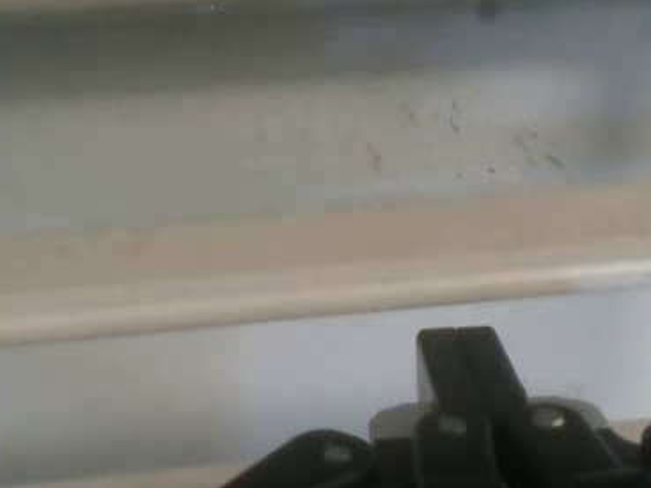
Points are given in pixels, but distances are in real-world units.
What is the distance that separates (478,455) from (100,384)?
0.27 meters

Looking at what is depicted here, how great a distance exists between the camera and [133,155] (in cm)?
40.9

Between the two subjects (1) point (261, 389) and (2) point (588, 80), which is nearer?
(1) point (261, 389)

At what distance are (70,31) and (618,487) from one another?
351 millimetres

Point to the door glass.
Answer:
[233, 160]

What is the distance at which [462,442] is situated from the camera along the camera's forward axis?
0.436 ft

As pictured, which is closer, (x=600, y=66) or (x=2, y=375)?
(x=2, y=375)

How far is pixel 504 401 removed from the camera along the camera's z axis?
0.15 metres

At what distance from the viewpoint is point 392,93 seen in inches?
16.76

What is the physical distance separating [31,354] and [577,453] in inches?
11.23

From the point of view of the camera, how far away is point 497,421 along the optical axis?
0.14m

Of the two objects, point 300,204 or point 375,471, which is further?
point 300,204

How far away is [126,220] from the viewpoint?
40.1 cm

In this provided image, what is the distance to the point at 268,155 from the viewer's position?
16.28 inches

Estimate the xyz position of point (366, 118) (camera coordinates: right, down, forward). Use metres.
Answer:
(0.016, -0.050, 0.421)

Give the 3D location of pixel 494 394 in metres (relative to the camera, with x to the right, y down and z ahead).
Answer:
(0.023, 0.021, 0.151)

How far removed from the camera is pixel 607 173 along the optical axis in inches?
16.72

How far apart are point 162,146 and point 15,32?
0.253 feet
